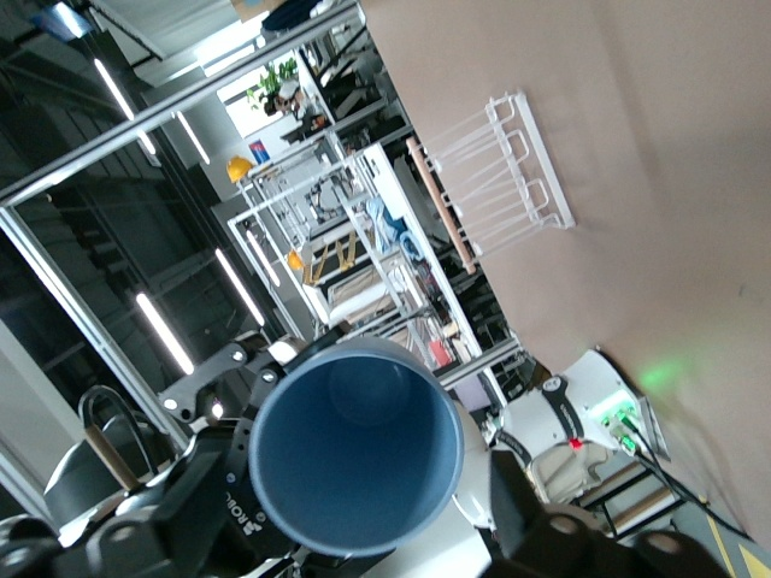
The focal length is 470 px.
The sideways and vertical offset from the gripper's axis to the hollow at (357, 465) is 3 millimetres to the left and 22 millimetres down.
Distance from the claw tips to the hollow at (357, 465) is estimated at 46 millimetres.
